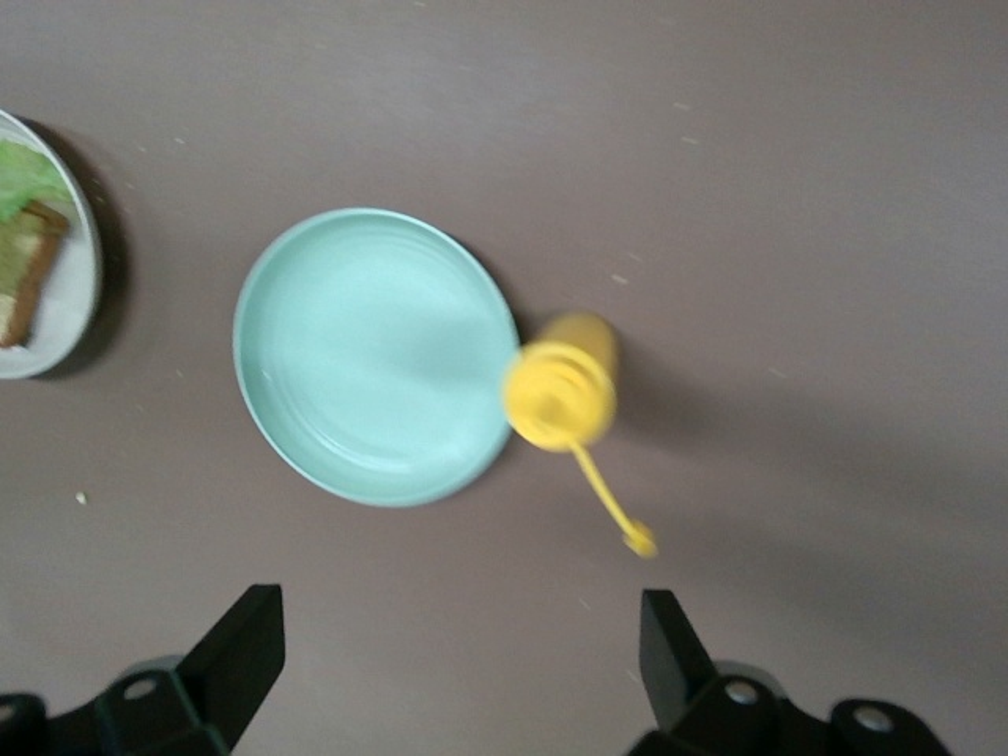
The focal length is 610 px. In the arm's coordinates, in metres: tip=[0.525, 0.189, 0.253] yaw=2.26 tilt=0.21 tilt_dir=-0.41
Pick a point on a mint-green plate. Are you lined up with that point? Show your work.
Mint-green plate: at (375, 337)
Going straight down, the gripper lands at: (560, 390)
Error right in the picture ≈ -0.126 m
Error up in the picture ≈ 0.035 m
Picture right, in the arm's axes = (cos(yaw), sin(yaw)) = (cos(2.26), sin(2.26)) = (-0.636, 0.772)
Picture up, in the arm's axes = (-sin(yaw), cos(yaw)) = (-0.772, -0.636)
Move = error right · picture right + error up · picture up = -0.126 · (-0.636, 0.772) + 0.035 · (-0.772, -0.636) = (0.053, -0.120) m
New position = tip + move = (0.525, 0.189) + (0.053, -0.120) = (0.578, 0.069) m
Distance to move = √(0.053² + (-0.120)²) = 0.131 m
Lined up (within 0.02 m)? 0.131 ≥ 0.02, so no
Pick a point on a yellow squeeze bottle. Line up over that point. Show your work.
Yellow squeeze bottle: at (561, 378)
Going straight down, the gripper lands at: (560, 390)
Error right in the picture ≈ 0.015 m
Error up in the picture ≈ 0.040 m
Picture right, in the arm's axes = (cos(yaw), sin(yaw)) = (cos(2.26), sin(2.26)) = (-0.636, 0.772)
Picture up, in the arm's axes = (-sin(yaw), cos(yaw)) = (-0.772, -0.636)
Move = error right · picture right + error up · picture up = 0.015 · (-0.636, 0.772) + 0.040 · (-0.772, -0.636) = (-0.040, -0.014) m
New position = tip + move = (0.525, 0.189) + (-0.040, -0.014) = (0.485, 0.175) m
Distance to move = √((-0.040)² + (-0.014)²) = 0.042 m
Lined up before the move (within 0.02 m)? 0.042 ≥ 0.02, so no
